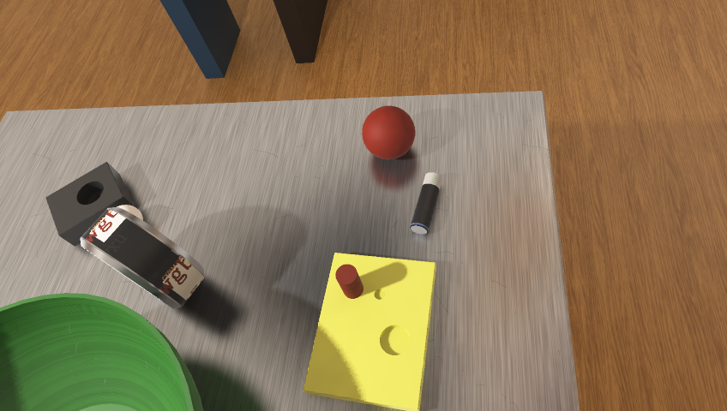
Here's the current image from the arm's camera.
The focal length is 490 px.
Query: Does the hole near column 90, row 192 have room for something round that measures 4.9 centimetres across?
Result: No
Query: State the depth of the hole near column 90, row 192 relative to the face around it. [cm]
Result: 1.4 centimetres
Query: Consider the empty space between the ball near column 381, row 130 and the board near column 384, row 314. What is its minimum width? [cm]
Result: 8.7 centimetres
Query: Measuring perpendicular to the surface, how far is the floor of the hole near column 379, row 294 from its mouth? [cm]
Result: 0.3 centimetres
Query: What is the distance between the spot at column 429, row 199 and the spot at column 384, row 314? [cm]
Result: 9.7 centimetres
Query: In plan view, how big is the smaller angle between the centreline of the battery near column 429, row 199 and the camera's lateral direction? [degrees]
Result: 72°
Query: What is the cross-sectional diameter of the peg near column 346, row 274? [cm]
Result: 1.5 centimetres
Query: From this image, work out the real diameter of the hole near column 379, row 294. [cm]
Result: 0.8 centimetres
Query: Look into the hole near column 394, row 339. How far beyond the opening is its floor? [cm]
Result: 0.5 centimetres
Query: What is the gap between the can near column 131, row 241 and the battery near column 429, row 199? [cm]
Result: 15.8 centimetres
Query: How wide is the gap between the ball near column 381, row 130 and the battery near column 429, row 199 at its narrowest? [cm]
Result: 2.6 centimetres
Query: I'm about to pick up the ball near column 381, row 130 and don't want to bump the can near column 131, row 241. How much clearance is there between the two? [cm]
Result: 16.0 centimetres
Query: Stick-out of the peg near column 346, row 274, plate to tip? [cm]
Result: 2.7 centimetres
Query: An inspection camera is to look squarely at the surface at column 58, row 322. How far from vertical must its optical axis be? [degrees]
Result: 66°
